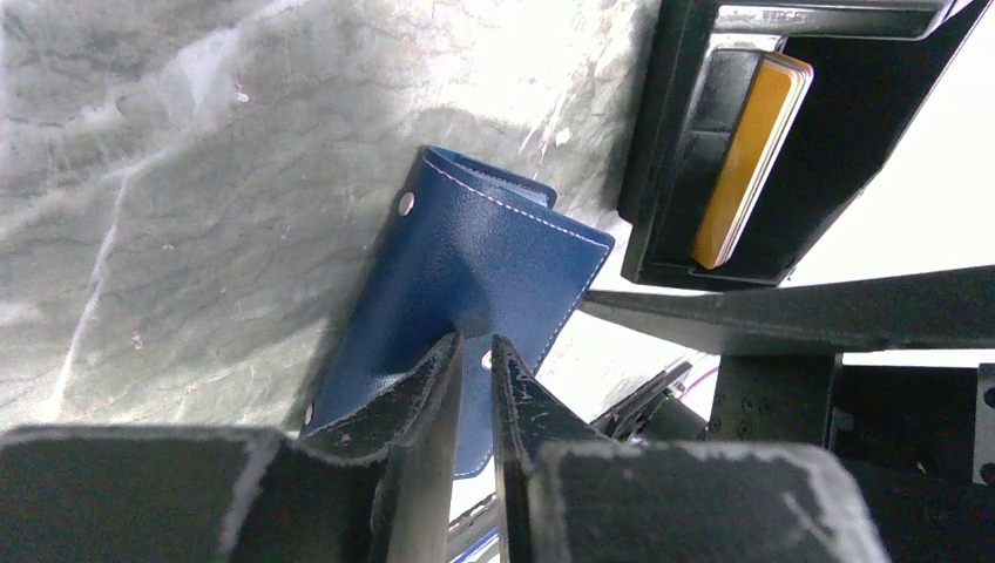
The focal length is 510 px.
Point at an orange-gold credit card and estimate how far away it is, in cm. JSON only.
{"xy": [782, 81], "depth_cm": 16.2}
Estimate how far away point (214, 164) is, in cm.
10.2
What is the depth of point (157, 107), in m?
0.09
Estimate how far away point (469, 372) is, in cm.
16.1
